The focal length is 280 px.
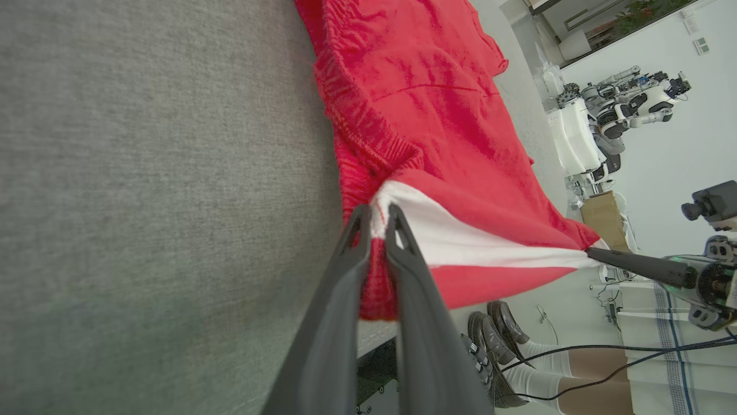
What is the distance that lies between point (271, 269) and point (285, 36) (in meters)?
0.11

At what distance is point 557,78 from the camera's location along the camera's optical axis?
2.84m

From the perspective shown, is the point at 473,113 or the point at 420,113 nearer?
the point at 420,113

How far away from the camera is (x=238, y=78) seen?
115 millimetres

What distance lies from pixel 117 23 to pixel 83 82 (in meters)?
0.03

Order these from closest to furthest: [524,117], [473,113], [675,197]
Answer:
[473,113] < [524,117] < [675,197]

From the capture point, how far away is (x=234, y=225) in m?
0.11

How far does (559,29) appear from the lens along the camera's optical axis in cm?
400.2

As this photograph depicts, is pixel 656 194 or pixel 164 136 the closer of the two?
pixel 164 136

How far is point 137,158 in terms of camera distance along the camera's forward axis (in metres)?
0.09

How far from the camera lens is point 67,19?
80mm

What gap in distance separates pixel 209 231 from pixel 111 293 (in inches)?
1.26

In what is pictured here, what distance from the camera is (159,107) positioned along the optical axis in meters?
0.09

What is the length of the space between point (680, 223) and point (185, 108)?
387.0 cm

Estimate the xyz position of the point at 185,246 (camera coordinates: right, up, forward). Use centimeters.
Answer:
(-6.2, -1.6, 9.4)

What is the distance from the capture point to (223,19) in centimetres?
11.5

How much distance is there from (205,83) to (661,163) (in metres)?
3.91

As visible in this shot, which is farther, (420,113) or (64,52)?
(420,113)

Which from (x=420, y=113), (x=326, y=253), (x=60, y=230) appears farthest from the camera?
(x=420, y=113)

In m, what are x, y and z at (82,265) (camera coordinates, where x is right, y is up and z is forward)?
(-0.081, -0.019, 0.076)

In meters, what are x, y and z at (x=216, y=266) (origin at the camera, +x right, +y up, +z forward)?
(-0.054, -0.024, 0.100)

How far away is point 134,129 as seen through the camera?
8.9 centimetres

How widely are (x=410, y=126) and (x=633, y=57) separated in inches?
159.68
